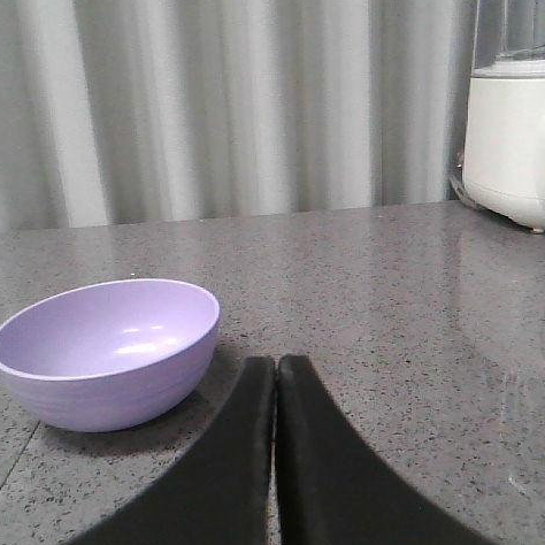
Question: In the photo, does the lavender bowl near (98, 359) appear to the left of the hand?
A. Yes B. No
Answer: A. Yes

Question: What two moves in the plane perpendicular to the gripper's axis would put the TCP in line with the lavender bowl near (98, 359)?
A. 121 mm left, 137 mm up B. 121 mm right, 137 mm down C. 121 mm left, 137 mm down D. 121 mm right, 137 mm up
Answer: C. 121 mm left, 137 mm down

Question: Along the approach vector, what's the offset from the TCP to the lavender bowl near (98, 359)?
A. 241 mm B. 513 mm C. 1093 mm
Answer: A. 241 mm

